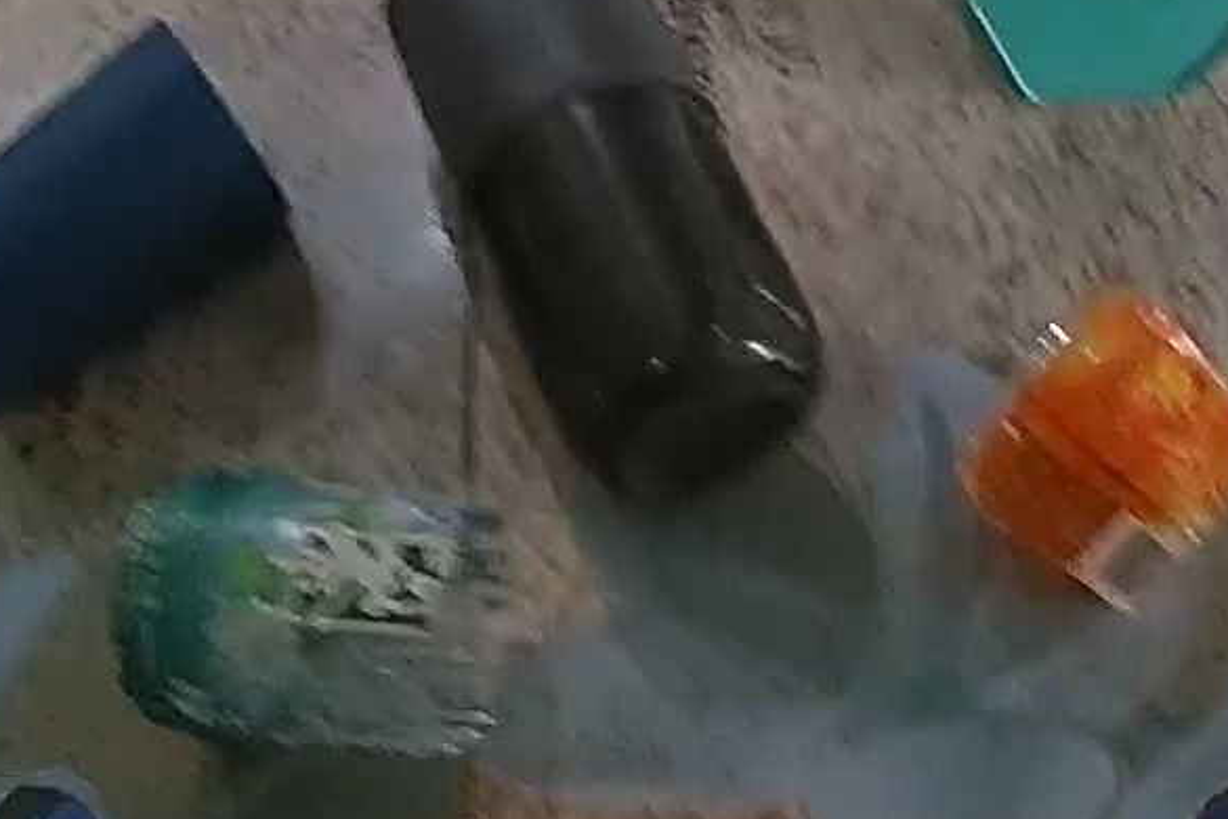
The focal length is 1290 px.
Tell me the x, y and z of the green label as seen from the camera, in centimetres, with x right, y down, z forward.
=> (-7.0, 3.8, 25.5)
